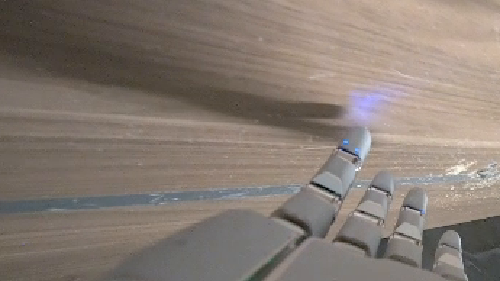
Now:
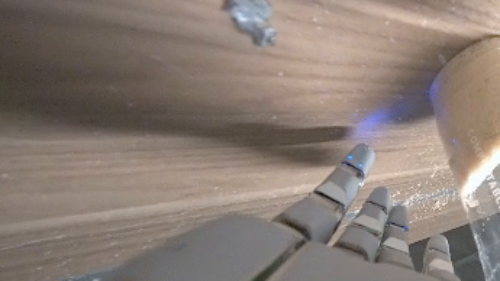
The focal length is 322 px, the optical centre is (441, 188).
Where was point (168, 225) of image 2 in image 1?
[382, 153]
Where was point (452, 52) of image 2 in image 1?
out of view
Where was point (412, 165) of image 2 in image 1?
out of view
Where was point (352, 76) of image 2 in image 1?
out of view
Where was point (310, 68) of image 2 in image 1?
out of view
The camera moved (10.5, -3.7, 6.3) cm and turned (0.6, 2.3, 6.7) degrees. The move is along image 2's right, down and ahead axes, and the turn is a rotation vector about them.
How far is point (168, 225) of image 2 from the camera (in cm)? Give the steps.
In image 1: (382, 153)
Lens distortion: small
With the camera's turn undone = (382, 153) rotated by (-0.6, -2.3, -6.7) degrees = (365, 164)
Shift in x = 365 − 168 = 197 px
Pixels from centre = 365 − 441 = -76 px
Depth = (focal length × move right − pixels from centre × move ahead) ÷ shift = (322 × 10.5 − (-76) × 6.3) ÷ 197 = (3381 − (-478.8)) ÷ 197 = 3859.8 ÷ 197 = 19.6 cm
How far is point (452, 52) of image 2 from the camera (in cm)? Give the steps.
In image 1: out of view, so can't triangulate
Depth ≈ 17.2 cm
